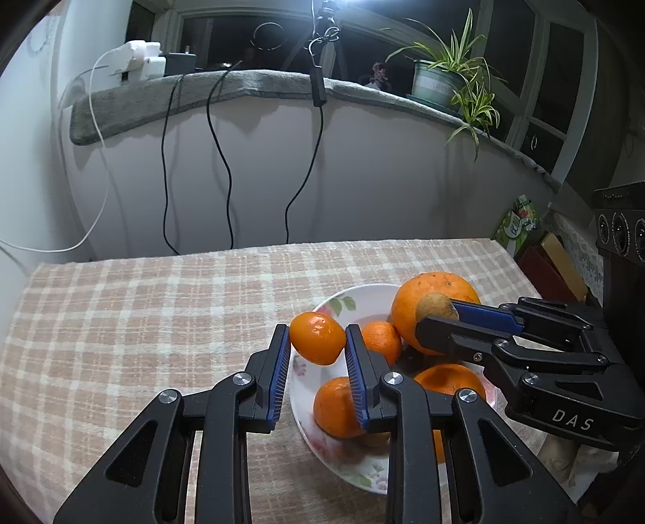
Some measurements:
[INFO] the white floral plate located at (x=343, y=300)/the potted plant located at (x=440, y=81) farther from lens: the potted plant
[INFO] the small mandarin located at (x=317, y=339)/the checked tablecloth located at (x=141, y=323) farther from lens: the checked tablecloth
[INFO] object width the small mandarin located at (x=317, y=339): 1.1 inches
